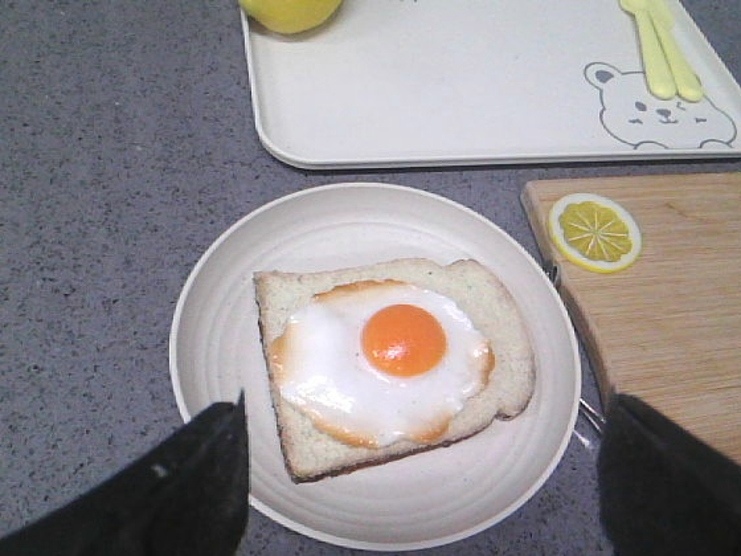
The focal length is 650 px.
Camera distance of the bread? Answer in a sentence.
It's 11.2 in away.
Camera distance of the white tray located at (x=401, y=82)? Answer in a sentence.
It's 18.1 in away.
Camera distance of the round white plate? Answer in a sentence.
It's 11.6 in away.
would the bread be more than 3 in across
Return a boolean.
true
